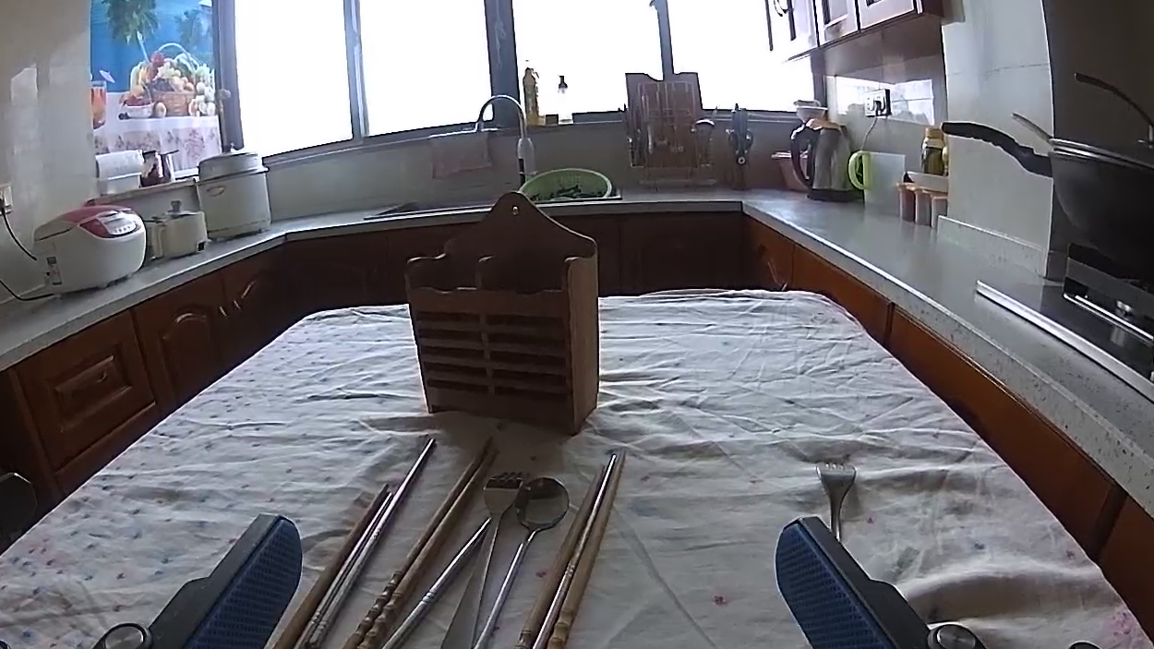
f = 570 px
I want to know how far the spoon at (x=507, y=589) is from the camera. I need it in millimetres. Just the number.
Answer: 288
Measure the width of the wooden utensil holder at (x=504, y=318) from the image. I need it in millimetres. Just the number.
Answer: 159
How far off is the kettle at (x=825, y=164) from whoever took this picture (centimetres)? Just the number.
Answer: 146.1
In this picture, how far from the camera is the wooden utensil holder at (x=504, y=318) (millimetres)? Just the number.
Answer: 442
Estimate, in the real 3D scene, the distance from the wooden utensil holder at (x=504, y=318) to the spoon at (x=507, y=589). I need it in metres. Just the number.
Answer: 0.218
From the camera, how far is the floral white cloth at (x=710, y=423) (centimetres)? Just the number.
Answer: 44.3
